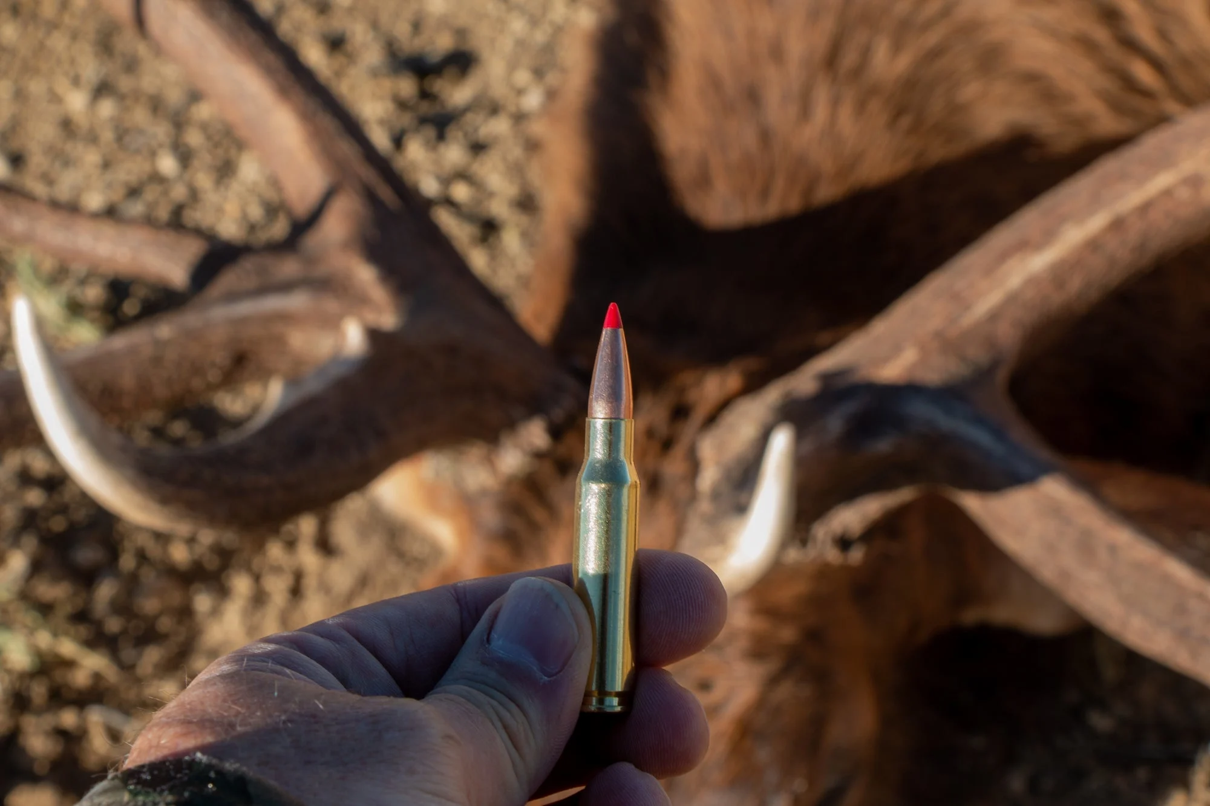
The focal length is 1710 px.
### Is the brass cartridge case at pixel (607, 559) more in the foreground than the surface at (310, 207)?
Yep

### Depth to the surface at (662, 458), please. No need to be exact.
About 0.42 meters

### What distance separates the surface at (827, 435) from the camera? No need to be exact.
About 0.36 meters

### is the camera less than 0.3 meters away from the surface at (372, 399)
Nope

